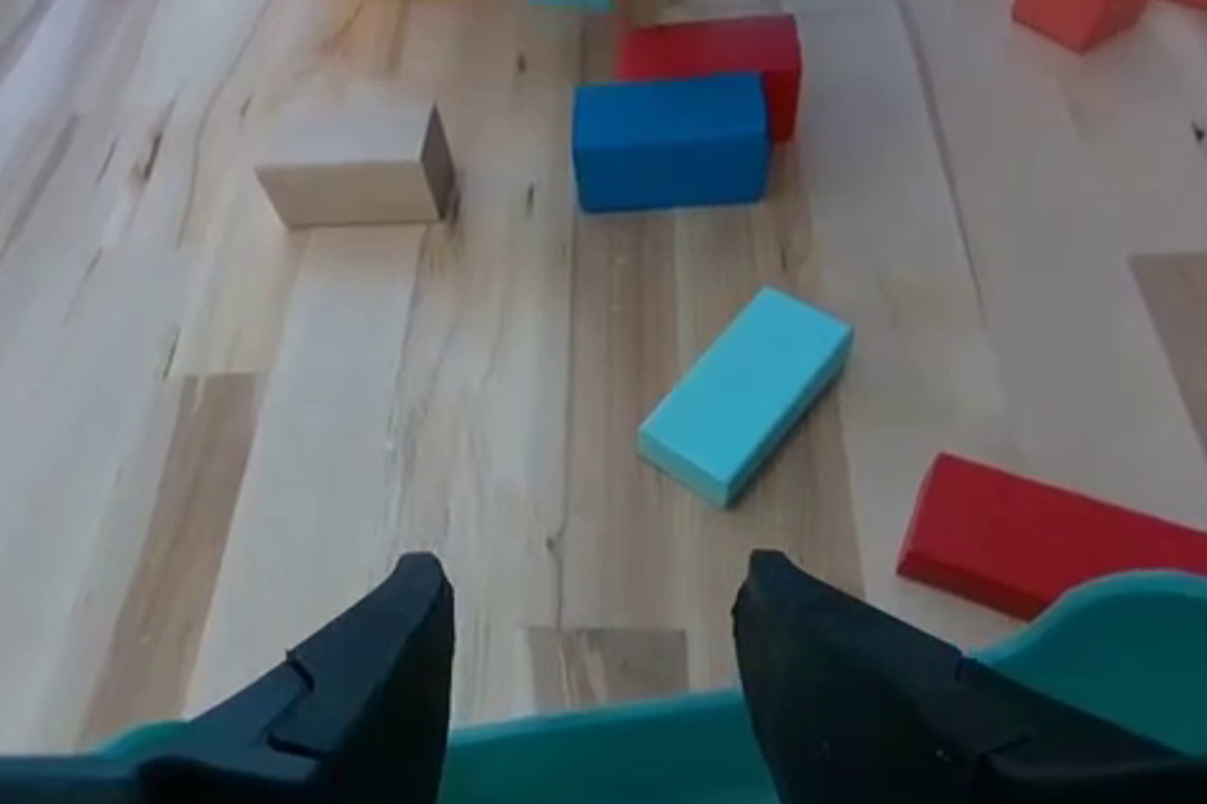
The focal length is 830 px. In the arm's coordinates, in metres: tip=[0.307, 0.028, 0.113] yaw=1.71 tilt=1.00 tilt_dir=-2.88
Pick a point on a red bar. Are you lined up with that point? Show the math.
Red bar: pixel (1042, 527)
Spot straight below the gripper: (624, 727)
Gap right in the image ≈ 0.098 m
Gap up in the image ≈ 0.050 m
Image right, in the arm's axes = (cos(yaw), sin(yaw)) = (cos(1.71), sin(1.71)) = (-0.139, 0.990)
Image up, in the arm's axes = (-sin(yaw), cos(yaw)) = (-0.990, -0.139)
Move = gap right × image right + gap up × image up = 0.098 × (-0.139, 0.990) + 0.050 × (-0.990, -0.139) = (-0.063, 0.090) m
Goal = tip + move = (0.307, 0.028) + (-0.063, 0.090) = (0.244, 0.118) m
Distance to move = √((-0.063)² + 0.090²) = 0.110 m
Lined up (within 0.02 m)? 0.110 ≥ 0.02, so no
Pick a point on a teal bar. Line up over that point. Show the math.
Teal bar: pixel (748, 391)
Spot straight below the gripper: (624, 727)
Gap right in the image ≈ 0.038 m
Gap up in the image ≈ 0.095 m
Image right, in the arm's axes = (cos(yaw), sin(yaw)) = (cos(1.71), sin(1.71)) = (-0.139, 0.990)
Image up, in the arm's axes = (-sin(yaw), cos(yaw)) = (-0.990, -0.139)
Move = gap right × image right + gap up × image up = 0.038 × (-0.139, 0.990) + 0.095 × (-0.990, -0.139) = (-0.099, 0.024) m
Goal = tip + move = (0.307, 0.028) + (-0.099, 0.024) = (0.208, 0.052) m
Distance to move = √((-0.099)² + 0.024²) = 0.102 m
Lined up before the move (within 0.02 m)? 0.102 ≥ 0.02, so no
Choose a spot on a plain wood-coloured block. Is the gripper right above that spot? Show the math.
Plain wood-coloured block: pixel (353, 172)
Spot straight below the gripper: (624, 727)
Gap right in the image ≈ -0.076 m
Gap up in the image ≈ 0.190 m
Image right, in the arm's axes = (cos(yaw), sin(yaw)) = (cos(1.71), sin(1.71)) = (-0.139, 0.990)
Image up, in the arm's axes = (-sin(yaw), cos(yaw)) = (-0.990, -0.139)
Move = gap right × image right + gap up × image up = -0.076 × (-0.139, 0.990) + 0.190 × (-0.990, -0.139) = (-0.178, -0.102) m
Goal = tip + move = (0.307, 0.028) + (-0.178, -0.102) = (0.129, -0.074) m
Distance to move = √((-0.178)² + (-0.102)²) = 0.205 m
Lined up (within 0.02 m)? 0.205 ≥ 0.02, so no
